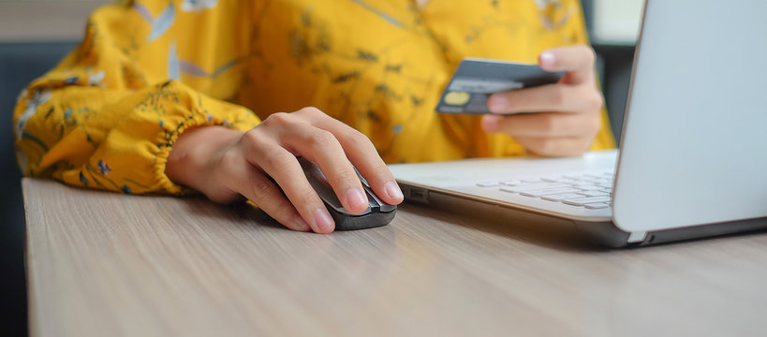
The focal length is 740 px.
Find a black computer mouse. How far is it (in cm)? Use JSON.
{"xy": [337, 209], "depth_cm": 61.0}
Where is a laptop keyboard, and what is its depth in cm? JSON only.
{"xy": [563, 188], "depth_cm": 67.2}
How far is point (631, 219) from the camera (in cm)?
52.6
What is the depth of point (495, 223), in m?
0.638
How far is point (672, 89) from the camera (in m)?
0.505
